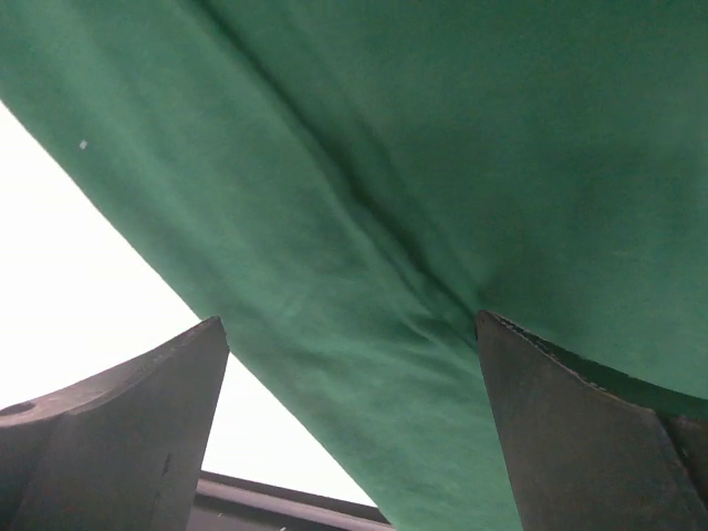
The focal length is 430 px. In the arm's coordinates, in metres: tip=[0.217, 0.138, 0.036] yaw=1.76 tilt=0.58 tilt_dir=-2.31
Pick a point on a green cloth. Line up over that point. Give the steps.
Green cloth: pixel (345, 176)
Where the gripper would land: (378, 291)
Gap right in the picture ≈ -0.014 m
Gap up in the picture ≈ 0.045 m
Picture right, in the arm's axes = (cos(yaw), sin(yaw)) = (cos(1.76), sin(1.76)) = (-0.188, 0.982)
Picture up, in the arm's axes = (-sin(yaw), cos(yaw)) = (-0.982, -0.188)
Move = gap right × picture right + gap up × picture up = -0.014 × (-0.188, 0.982) + 0.045 × (-0.982, -0.188) = (-0.042, -0.022) m
Goal = tip + move = (0.217, 0.138) + (-0.042, -0.022) = (0.175, 0.116) m
Length of the move = √((-0.042)² + (-0.022)²) = 0.047 m
Lined up before moving (within 0.02 m)? 0.047 ≥ 0.02, so no
